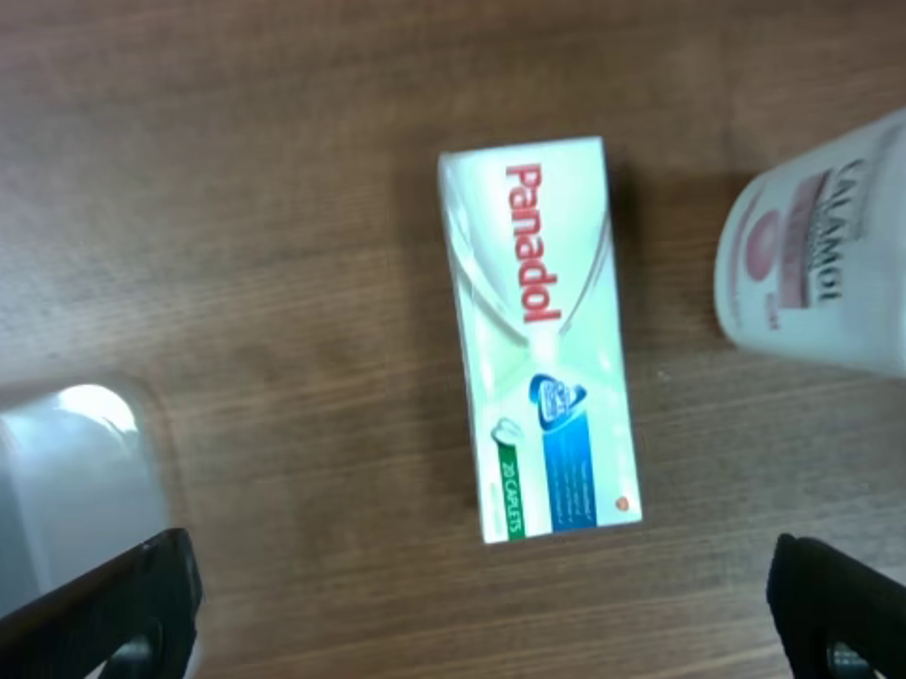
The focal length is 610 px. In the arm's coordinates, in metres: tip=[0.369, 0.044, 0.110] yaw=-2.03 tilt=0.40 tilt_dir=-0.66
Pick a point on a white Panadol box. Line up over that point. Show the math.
White Panadol box: pixel (525, 191)
Going straight down, the gripper lands at: (475, 441)
Error right in the image ≈ 0.015 m
Error up in the image ≈ 0.076 m
Image right, in the arm's axes = (cos(yaw), sin(yaw)) = (cos(-2.03), sin(-2.03)) = (-0.443, -0.896)
Image up, in the arm's axes = (-sin(yaw), cos(yaw)) = (0.896, -0.443)
Move = error right · image right + error up · image up = 0.015 · (-0.443, -0.896) + 0.076 · (0.896, -0.443) = (0.061, -0.047) m
Goal = tip + move = (0.369, 0.044) + (0.061, -0.047) = (0.430, -0.003) m
Length of the move = √(0.061² + (-0.047)²) = 0.077 m
Lined up before the move (within 0.02 m)? 0.077 ≥ 0.02, so no
